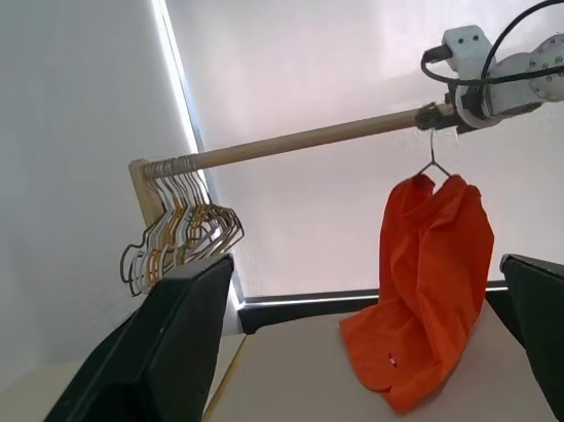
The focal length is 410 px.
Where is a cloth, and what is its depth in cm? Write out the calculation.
Pixel: (405, 343)
Opposite edges: (381, 393), (463, 179)
Size in the image = √((463 − 381)² + (393 − 179)²) = 229 px
True size ≈ 30.2 cm
Depth = focal length × true size ÷ size in the image = 410 × 30.2 ÷ 229 = 54.1 cm
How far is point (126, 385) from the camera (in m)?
0.06
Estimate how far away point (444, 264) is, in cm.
54.1
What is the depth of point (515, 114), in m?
0.45
